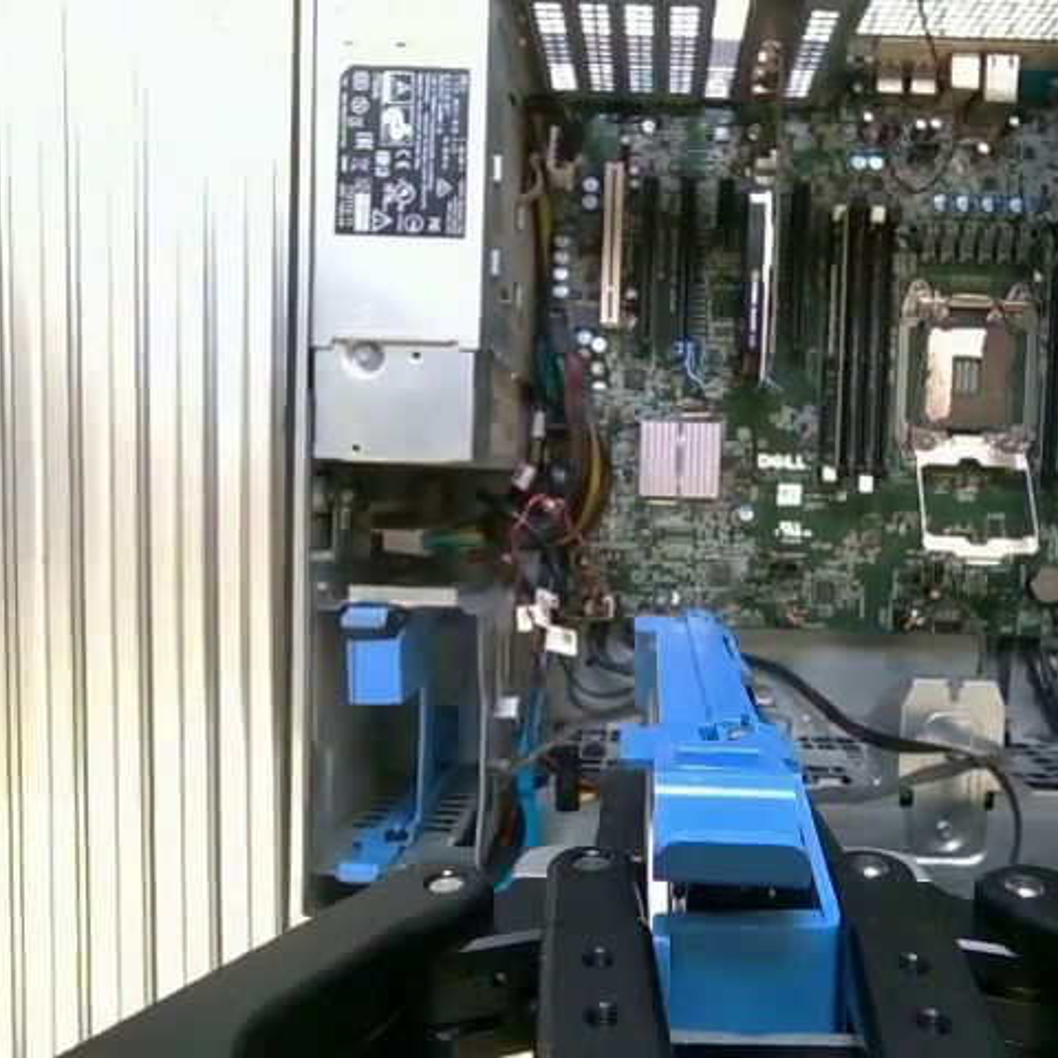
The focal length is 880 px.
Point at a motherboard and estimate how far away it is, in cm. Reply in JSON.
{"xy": [847, 314], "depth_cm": 48.0}
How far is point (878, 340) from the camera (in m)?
0.48
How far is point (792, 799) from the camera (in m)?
0.12
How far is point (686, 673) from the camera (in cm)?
17.8
